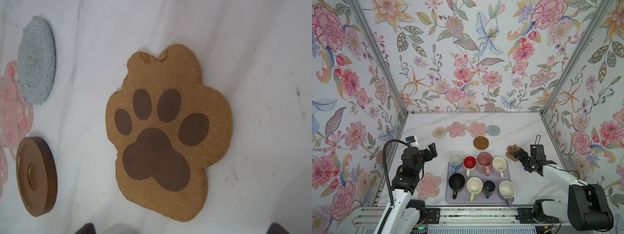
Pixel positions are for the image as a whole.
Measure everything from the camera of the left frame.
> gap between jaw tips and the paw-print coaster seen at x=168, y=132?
2.5 inches
